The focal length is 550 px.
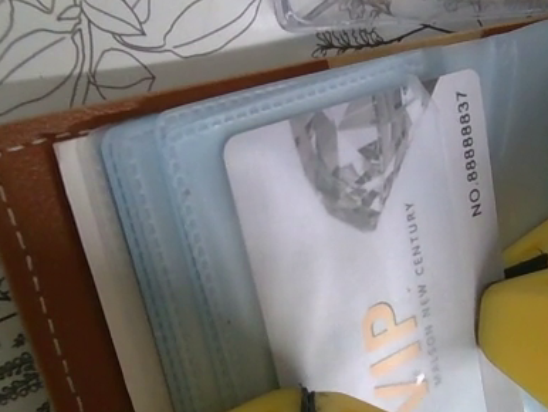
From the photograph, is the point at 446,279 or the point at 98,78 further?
the point at 446,279

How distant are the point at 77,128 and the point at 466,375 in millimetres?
87

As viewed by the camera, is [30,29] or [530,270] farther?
[530,270]

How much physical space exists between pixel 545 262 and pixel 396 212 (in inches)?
1.50

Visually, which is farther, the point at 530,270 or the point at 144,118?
the point at 530,270

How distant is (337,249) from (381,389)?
0.029 m

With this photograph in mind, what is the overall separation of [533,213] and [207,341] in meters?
0.087

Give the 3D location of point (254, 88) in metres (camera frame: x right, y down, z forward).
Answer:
(-0.003, -0.018, 0.087)

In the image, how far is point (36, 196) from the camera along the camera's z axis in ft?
0.233

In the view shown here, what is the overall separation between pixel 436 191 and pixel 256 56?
0.134 feet

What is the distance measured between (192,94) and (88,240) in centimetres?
2.9

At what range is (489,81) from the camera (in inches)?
4.48

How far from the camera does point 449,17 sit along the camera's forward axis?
0.120 metres

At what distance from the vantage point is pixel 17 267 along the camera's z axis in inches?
2.83

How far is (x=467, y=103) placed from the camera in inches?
4.12

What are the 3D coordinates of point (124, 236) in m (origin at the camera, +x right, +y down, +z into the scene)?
(-0.020, 0.004, 0.076)

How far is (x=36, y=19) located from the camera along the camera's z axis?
0.255 feet

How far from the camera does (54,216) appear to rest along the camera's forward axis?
72 mm

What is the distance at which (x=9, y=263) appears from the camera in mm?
72

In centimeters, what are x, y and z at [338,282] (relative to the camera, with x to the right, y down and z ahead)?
(1.1, 1.3, 9.3)

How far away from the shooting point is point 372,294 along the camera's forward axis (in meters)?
0.097
